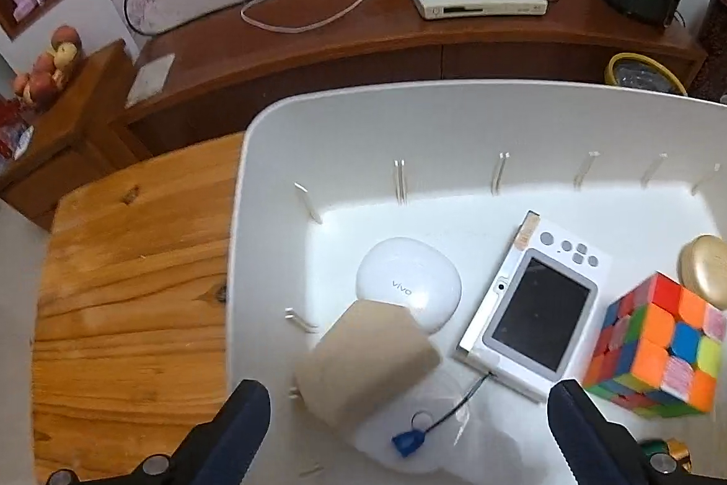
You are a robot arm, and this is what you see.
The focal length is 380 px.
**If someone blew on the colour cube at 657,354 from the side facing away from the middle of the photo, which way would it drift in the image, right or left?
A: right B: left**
B

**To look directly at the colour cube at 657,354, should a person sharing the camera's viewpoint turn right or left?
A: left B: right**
B

